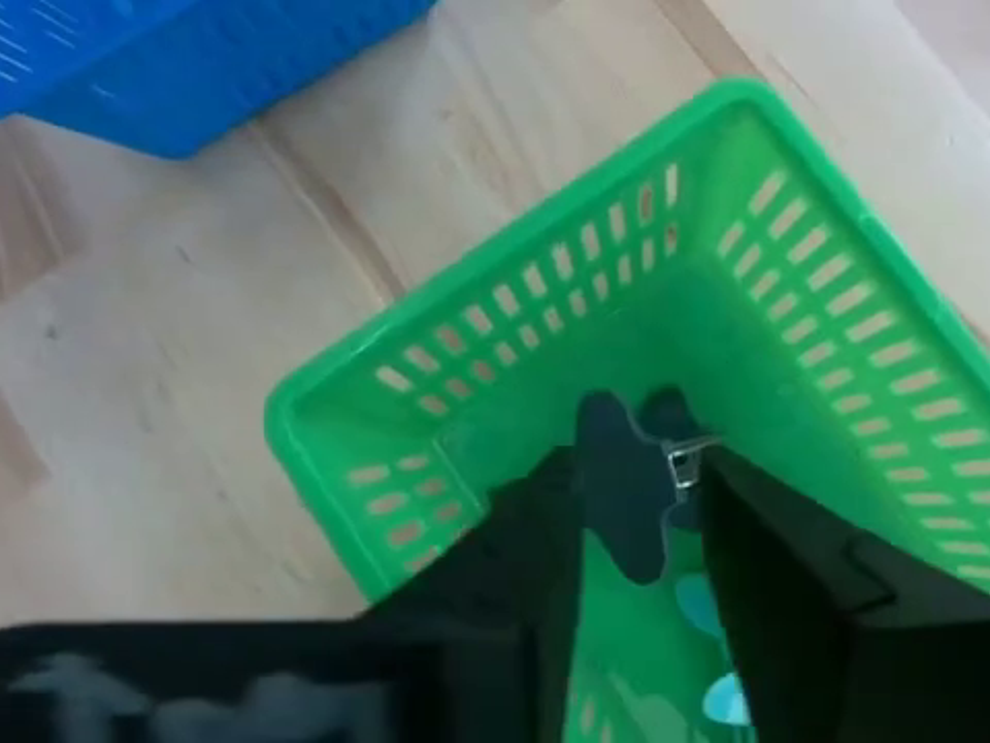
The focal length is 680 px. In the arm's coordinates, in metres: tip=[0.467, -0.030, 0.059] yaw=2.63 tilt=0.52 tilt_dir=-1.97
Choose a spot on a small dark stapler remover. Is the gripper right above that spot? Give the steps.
Small dark stapler remover: at (613, 479)
Where the gripper would land: (653, 482)
Error right in the image ≈ -0.008 m
Error up in the image ≈ 0.000 m
Image right, in the arm's axes = (cos(yaw), sin(yaw)) = (cos(2.63), sin(2.63)) = (-0.872, 0.490)
Image up, in the arm's axes = (-sin(yaw), cos(yaw)) = (-0.490, -0.872)
Move = error right * image right + error up * image up = -0.008 * (-0.872, 0.490) + 0.000 * (-0.490, -0.872) = (0.007, -0.004) m
Target = tip + move = (0.467, -0.030) + (0.007, -0.004) = (0.474, -0.034) m
Length of the move = sqrt(0.007^2 + (-0.004)^2) = 0.008 m
Lined up (within 0.02 m)? 0.008 < 0.02, so yes
